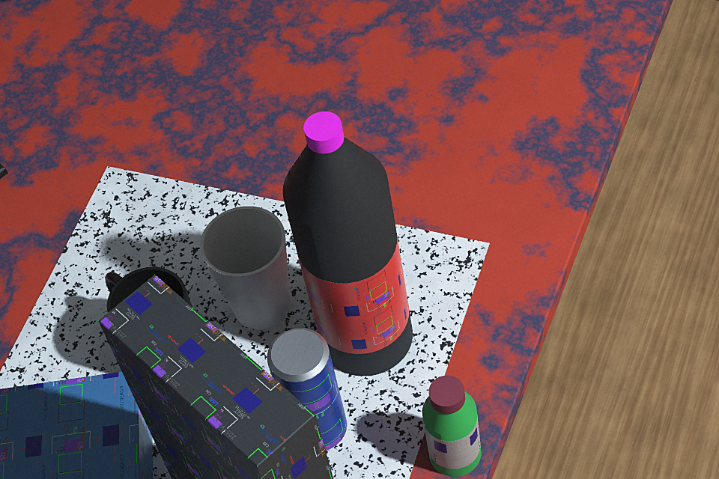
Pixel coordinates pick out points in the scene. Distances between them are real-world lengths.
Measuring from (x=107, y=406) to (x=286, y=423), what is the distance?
36.4 centimetres

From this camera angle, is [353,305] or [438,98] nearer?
[353,305]

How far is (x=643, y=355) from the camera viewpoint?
2.225 m

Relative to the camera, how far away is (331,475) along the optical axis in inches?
45.17

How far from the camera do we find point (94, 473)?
4.436ft

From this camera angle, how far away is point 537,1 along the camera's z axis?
169.7 cm

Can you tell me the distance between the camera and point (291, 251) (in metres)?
1.537

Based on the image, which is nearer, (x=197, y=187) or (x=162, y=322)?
(x=162, y=322)

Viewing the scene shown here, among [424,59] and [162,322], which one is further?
[424,59]

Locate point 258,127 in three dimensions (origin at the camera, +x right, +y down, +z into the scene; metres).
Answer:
(-0.106, -0.118, 1.638)

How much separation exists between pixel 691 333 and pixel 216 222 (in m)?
1.019

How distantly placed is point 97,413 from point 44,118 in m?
0.424

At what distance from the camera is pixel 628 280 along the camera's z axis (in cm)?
230.2

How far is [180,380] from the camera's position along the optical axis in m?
1.102

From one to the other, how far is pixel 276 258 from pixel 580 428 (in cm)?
89.3

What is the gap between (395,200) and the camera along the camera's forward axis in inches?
61.44

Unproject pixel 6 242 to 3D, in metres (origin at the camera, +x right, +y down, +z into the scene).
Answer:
(-0.361, 0.003, 1.587)
